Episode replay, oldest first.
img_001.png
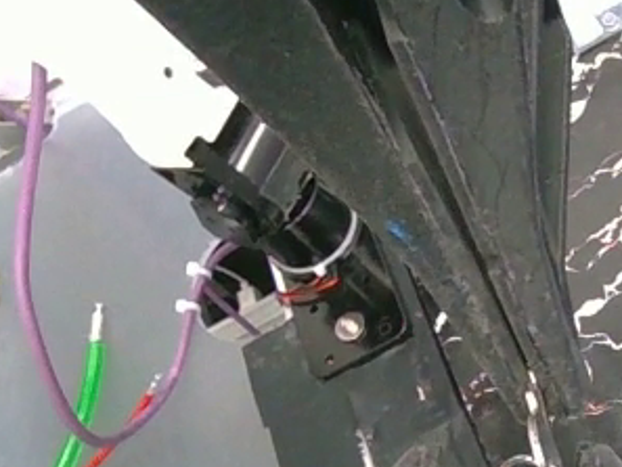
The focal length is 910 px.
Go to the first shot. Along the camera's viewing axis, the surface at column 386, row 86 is 13.5 centimetres out.
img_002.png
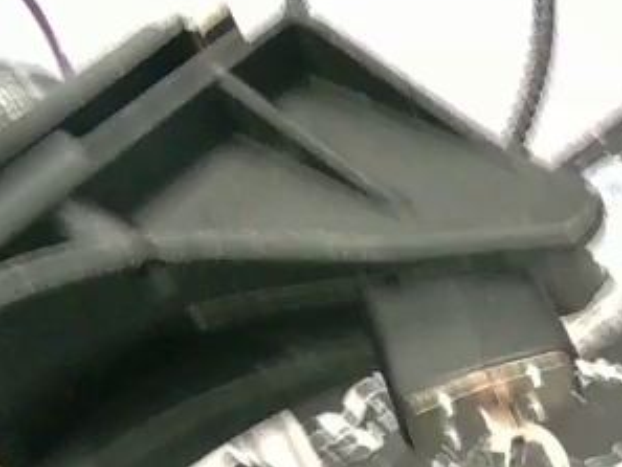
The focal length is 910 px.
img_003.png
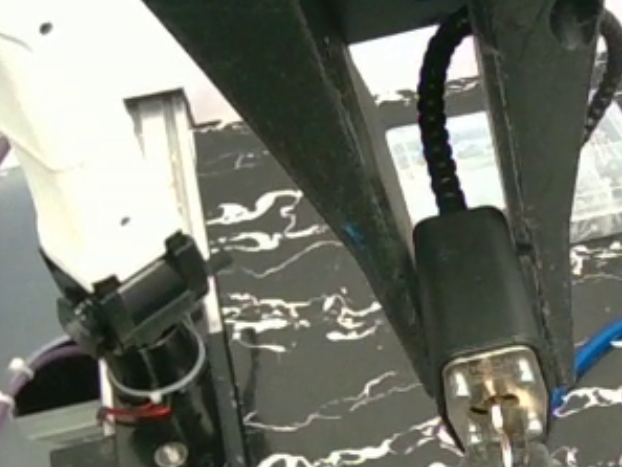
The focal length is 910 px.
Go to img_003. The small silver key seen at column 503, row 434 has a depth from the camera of 13.9 centimetres.
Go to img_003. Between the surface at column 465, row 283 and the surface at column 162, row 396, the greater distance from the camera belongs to the surface at column 162, row 396.
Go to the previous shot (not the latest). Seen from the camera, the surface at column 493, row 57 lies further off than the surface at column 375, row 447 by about 12.8 centimetres.
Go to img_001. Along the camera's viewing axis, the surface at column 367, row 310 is 58.1 centimetres out.
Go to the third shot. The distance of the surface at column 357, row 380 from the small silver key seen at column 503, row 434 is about 51.3 centimetres.
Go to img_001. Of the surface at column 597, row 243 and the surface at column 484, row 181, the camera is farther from the surface at column 597, row 243.
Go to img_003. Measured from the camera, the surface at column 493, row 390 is 13.9 centimetres away.
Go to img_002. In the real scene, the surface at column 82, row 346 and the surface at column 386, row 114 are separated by 7.2 centimetres, point to point.
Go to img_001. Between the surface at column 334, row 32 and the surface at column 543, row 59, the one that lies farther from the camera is the surface at column 543, row 59.
